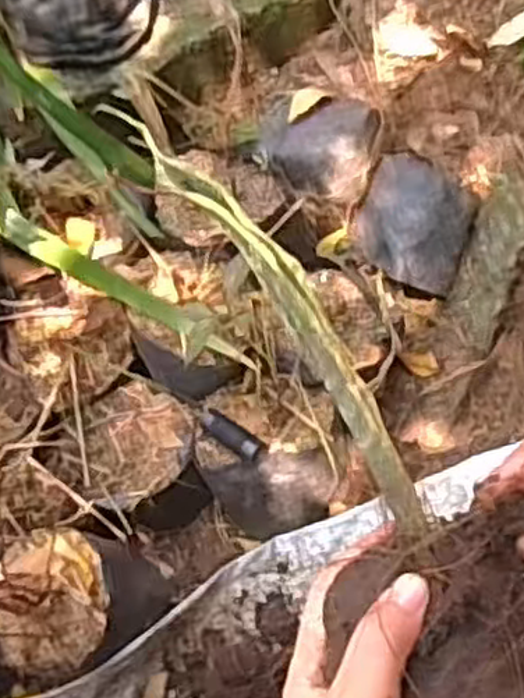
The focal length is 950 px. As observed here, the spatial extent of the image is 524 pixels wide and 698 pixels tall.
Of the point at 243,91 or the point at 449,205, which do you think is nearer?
the point at 449,205

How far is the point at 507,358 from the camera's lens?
0.826m

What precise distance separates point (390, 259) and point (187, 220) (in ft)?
0.578

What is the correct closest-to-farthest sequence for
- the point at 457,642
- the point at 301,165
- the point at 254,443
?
the point at 457,642
the point at 254,443
the point at 301,165

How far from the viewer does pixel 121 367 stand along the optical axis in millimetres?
814

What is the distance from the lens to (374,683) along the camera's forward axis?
0.980 feet

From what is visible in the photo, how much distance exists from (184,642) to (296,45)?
561mm

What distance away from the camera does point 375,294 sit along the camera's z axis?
0.788m

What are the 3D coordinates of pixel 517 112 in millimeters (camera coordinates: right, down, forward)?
(230, -213, 845)

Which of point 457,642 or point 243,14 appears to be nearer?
point 457,642

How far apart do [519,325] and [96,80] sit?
1.387 feet

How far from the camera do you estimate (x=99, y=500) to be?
0.787 meters

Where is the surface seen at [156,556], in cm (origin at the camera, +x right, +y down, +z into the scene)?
(-9.2, 18.3, 84.1)

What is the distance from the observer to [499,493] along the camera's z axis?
24.8 centimetres

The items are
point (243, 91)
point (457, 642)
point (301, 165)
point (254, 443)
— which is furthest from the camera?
point (243, 91)

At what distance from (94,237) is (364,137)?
247 millimetres

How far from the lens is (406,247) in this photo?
795 mm

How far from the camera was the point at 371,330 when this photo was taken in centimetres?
78.1

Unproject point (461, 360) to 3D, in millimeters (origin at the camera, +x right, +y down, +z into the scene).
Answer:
(175, 10, 818)

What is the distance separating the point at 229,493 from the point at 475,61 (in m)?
0.452

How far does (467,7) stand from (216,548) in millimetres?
542

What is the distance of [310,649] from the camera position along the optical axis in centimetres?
34.7

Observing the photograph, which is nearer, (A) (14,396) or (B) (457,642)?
(B) (457,642)
